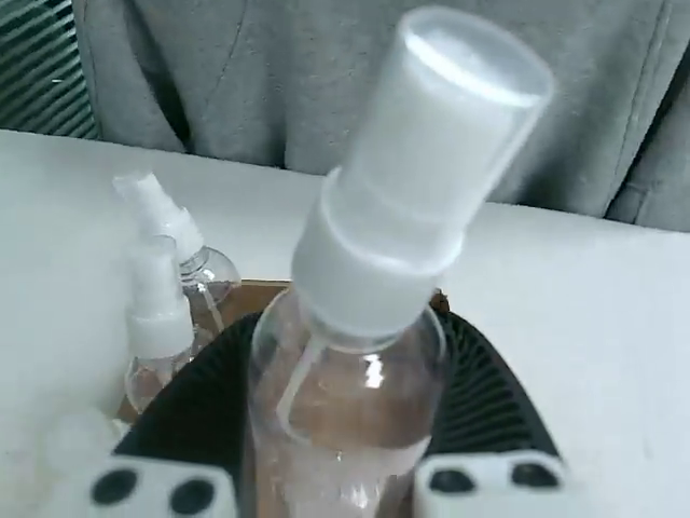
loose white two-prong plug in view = N
capped bottle in frame = Y
the point at x=64, y=322 vs the point at x=631, y=187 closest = the point at x=64, y=322
